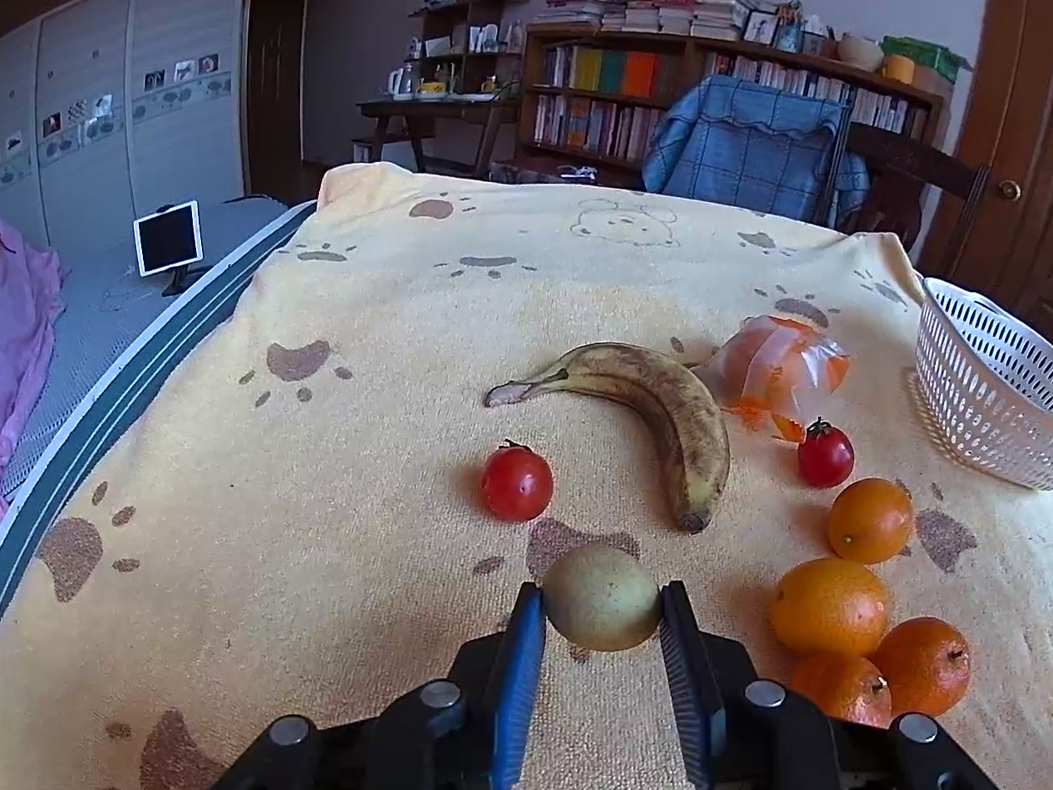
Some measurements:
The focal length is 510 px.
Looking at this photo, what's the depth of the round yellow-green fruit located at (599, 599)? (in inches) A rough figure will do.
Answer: 4 inches
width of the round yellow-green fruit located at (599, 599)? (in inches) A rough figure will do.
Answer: 1 inch
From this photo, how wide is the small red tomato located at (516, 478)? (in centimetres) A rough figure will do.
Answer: 3 centimetres
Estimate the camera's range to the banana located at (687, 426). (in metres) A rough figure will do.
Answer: 0.22 metres
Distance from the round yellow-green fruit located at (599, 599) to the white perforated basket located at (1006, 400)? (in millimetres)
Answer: 246 millimetres
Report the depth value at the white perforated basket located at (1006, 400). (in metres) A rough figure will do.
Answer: 0.21 metres
